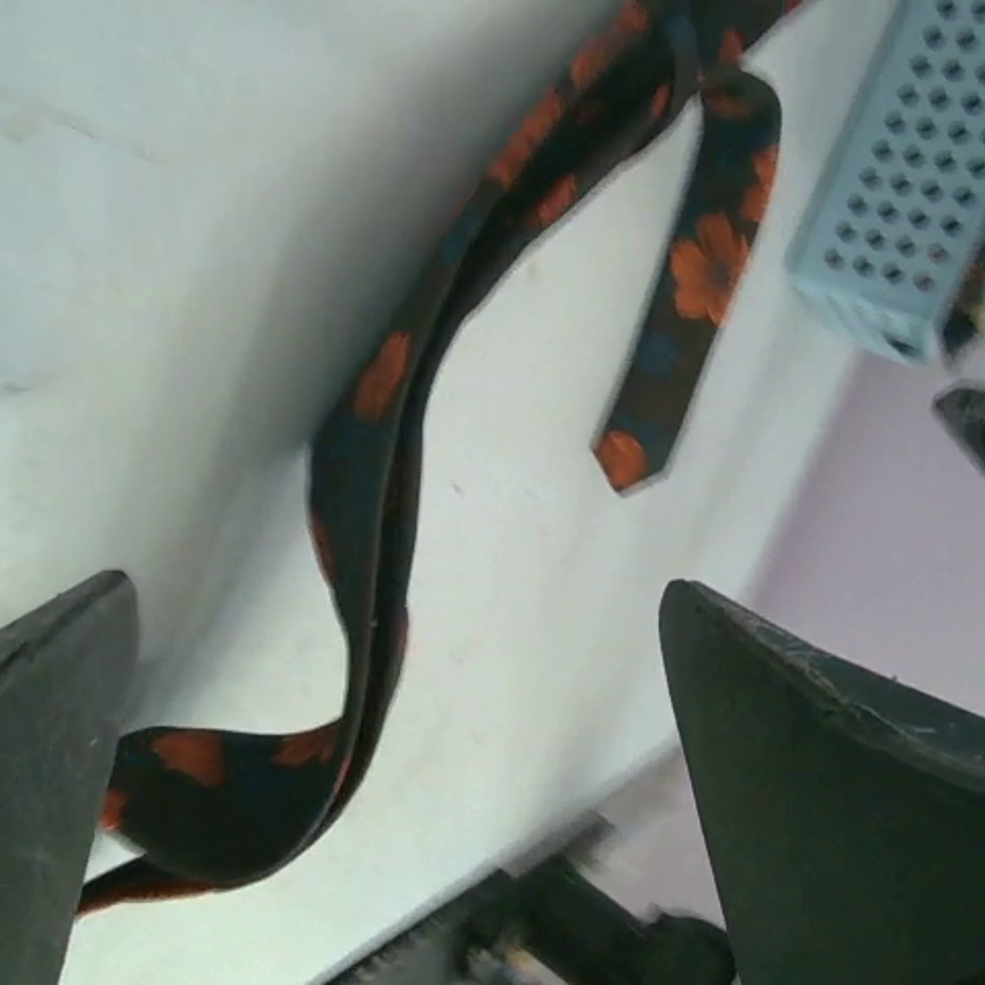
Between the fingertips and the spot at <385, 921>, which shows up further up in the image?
the fingertips
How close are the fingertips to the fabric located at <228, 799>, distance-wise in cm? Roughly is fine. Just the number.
9
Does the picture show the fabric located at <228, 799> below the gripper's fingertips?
yes
